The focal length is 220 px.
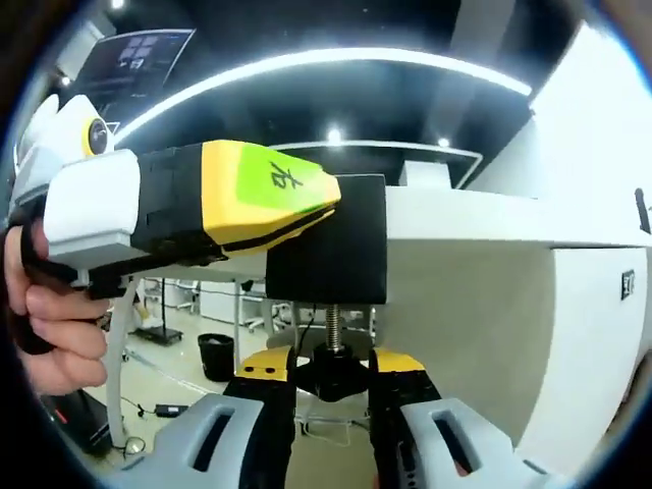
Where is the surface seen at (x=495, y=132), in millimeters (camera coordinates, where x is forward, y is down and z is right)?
(2286, -1729, 2449)

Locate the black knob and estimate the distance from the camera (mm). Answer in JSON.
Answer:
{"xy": [334, 379], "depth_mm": 87}

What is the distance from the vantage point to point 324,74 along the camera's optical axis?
76.40 inches

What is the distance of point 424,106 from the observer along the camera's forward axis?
226.7cm

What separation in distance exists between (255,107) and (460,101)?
2799 millimetres

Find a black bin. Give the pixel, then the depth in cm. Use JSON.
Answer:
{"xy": [215, 357], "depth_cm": 103.7}

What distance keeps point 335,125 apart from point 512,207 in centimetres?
329.2

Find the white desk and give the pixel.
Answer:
(479,285)

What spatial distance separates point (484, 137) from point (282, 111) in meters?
3.10

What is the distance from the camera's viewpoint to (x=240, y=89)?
6.701 ft

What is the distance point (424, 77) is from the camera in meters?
1.79

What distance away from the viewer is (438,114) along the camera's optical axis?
2.35 meters

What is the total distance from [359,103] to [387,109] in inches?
15.74

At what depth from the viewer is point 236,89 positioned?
2030 mm

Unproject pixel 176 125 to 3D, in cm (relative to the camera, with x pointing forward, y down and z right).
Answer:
(240.9, -198.0, -263.5)

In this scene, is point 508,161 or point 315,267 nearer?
point 315,267

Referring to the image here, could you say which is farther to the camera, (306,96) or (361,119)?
(361,119)

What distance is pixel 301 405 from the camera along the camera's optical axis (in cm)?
86.4

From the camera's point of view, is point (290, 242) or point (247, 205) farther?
point (290, 242)

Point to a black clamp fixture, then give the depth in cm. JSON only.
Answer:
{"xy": [331, 245], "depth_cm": 8.2}

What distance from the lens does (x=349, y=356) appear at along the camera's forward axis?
9.7 centimetres
